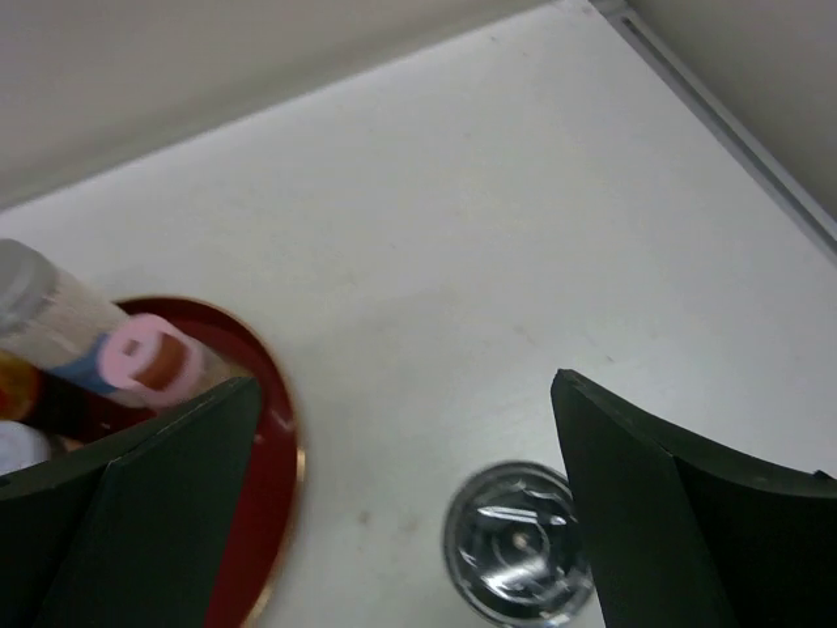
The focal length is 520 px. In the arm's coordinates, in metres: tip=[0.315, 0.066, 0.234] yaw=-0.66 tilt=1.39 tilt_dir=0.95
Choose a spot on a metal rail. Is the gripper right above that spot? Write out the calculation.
Metal rail: at (733, 131)
Where the gripper would land: (477, 506)
Error right in the picture ≈ 0.244 m
Error up in the picture ≈ 0.304 m
Picture right, in the arm's axes = (cos(yaw), sin(yaw)) = (cos(-0.66), sin(-0.66)) = (0.790, -0.613)
Picture up, in the arm's axes = (-sin(yaw), cos(yaw)) = (0.613, 0.790)
Move = error right × picture right + error up × picture up = 0.244 × (0.790, -0.613) + 0.304 × (0.613, 0.790) = (0.379, 0.091) m
Goal = tip + move = (0.315, 0.066) + (0.379, 0.091) = (0.694, 0.157) m
Distance to move = √(0.379² + 0.091²) = 0.390 m
Lined up (within 0.02 m)? 0.390 ≥ 0.02, so no
